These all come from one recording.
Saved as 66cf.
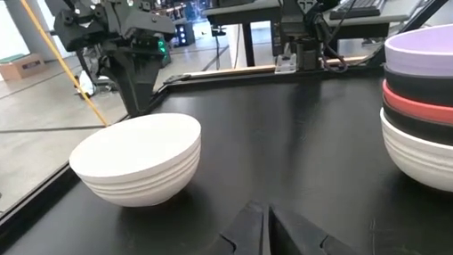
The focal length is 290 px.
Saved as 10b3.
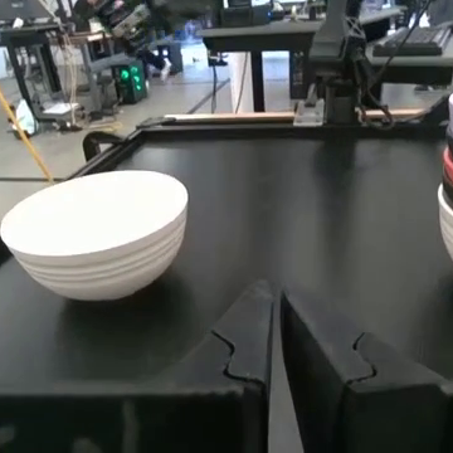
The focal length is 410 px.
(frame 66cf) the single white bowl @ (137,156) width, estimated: 14 centimeters.
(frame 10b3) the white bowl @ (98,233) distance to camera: 40 centimeters.
